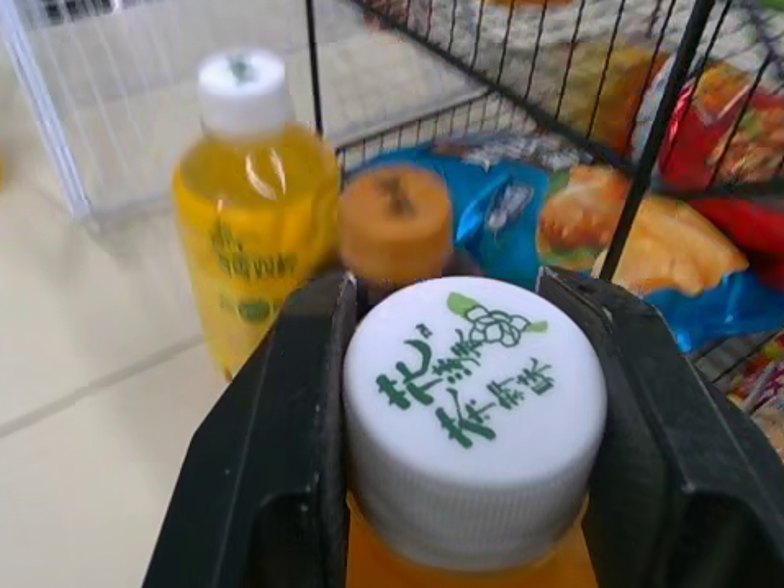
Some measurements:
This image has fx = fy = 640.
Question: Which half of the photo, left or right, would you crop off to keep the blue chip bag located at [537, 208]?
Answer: left

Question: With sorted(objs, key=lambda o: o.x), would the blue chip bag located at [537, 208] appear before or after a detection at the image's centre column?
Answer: after

